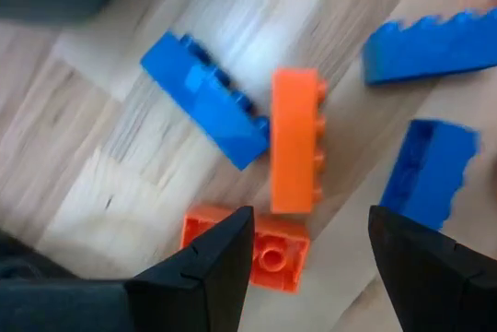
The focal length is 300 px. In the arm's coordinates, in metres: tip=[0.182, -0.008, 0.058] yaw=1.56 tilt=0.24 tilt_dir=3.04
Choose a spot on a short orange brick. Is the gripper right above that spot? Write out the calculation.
Short orange brick: pixel (265, 254)
Spot straight below the gripper: (304, 203)
Error right in the picture ≈ -0.020 m
Error up in the picture ≈ -0.030 m
Picture right, in the arm's axes = (cos(yaw), sin(yaw)) = (cos(1.56), sin(1.56)) = (0.011, 1.000)
Picture up, in the arm's axes = (-sin(yaw), cos(yaw)) = (-1.000, 0.011)
Move = error right × picture right + error up × picture up = -0.020 × (0.011, 1.000) + (-0.030) × (-1.000, 0.011) = (0.030, -0.020) m
Target = tip + move = (0.182, -0.008) + (0.030, -0.020) = (0.212, -0.028) m
Distance to move = √(0.030² + (-0.020)²) = 0.036 m
Lined up (within 0.02 m)? 0.036 ≥ 0.02, so no
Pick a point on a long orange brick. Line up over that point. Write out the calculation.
Long orange brick: pixel (294, 139)
Spot straight below the gripper: (304, 203)
Error right in the picture ≈ -0.004 m
Error up in the picture ≈ 0.029 m
Picture right, in the arm's axes = (cos(yaw), sin(yaw)) = (cos(1.56), sin(1.56)) = (0.011, 1.000)
Picture up, in the arm's axes = (-sin(yaw), cos(yaw)) = (-1.000, 0.011)
Move = error right × picture right + error up × picture up = -0.004 × (0.011, 1.000) + 0.029 × (-1.000, 0.011) = (-0.029, -0.004) m
Target = tip + move = (0.182, -0.008) + (-0.029, -0.004) = (0.153, -0.012) m
Distance to move = √((-0.029)² + (-0.004)²) = 0.029 m
Lined up before moving (within 0.02 m)? 0.029 ≥ 0.02, so no
